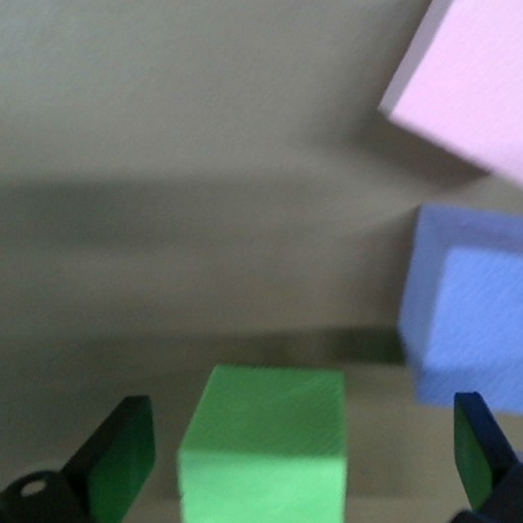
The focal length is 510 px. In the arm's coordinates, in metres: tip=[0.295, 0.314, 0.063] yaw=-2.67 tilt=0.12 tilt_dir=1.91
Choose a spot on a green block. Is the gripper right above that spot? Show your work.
Green block: pixel (262, 446)
Spot straight below the gripper: (314, 311)
Offset right in the image: about -0.014 m
Offset up in the image: about -0.022 m
Image right, in the arm's axes = (cos(yaw), sin(yaw)) = (cos(-2.67), sin(-2.67)) = (-0.891, -0.454)
Image up, in the arm's axes = (-sin(yaw), cos(yaw)) = (0.454, -0.891)
Move = offset right * image right + offset up * image up = -0.014 * (-0.891, -0.454) + (-0.022) * (0.454, -0.891) = (0.002, 0.026) m
Target = tip + move = (0.295, 0.314) + (0.002, 0.026) = (0.297, 0.340) m
Length of the move = sqrt(0.002^2 + 0.026^2) = 0.026 m
Lined up (within 0.02 m)? 0.026 >= 0.02, so no
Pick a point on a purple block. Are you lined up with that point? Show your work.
Purple block: pixel (509, 306)
Spot straight below the gripper: (314, 311)
Offset right in the image: about 0.068 m
Offset up in the image: about 0.027 m
Image right, in the arm's axes = (cos(yaw), sin(yaw)) = (cos(-2.67), sin(-2.67)) = (-0.891, -0.454)
Image up, in the arm's axes = (-sin(yaw), cos(yaw)) = (0.454, -0.891)
Move = offset right * image right + offset up * image up = 0.068 * (-0.891, -0.454) + 0.027 * (0.454, -0.891) = (-0.048, -0.055) m
Target = tip + move = (0.295, 0.314) + (-0.048, -0.055) = (0.247, 0.259) m
Length of the move = sqrt((-0.048)^2 + (-0.055)^2) = 0.073 m
Lined up (within 0.02 m)? 0.073 >= 0.02, so no
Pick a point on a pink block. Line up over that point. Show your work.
Pink block: pixel (522, 60)
Spot straight below the gripper: (314, 311)
Offset right in the image: about 0.064 m
Offset up in the image: about 0.104 m
Image right, in the arm's axes = (cos(yaw), sin(yaw)) = (cos(-2.67), sin(-2.67)) = (-0.891, -0.454)
Image up, in the arm's axes = (-sin(yaw), cos(yaw)) = (0.454, -0.891)
Move = offset right * image right + offset up * image up = 0.064 * (-0.891, -0.454) + 0.104 * (0.454, -0.891) = (-0.010, -0.122) m
Target = tip + move = (0.295, 0.314) + (-0.010, -0.122) = (0.285, 0.192) m
Length of the move = sqrt((-0.010)^2 + (-0.122)^2) = 0.122 m
Lined up before the move (within 0.02 m)? 0.122 >= 0.02, so no
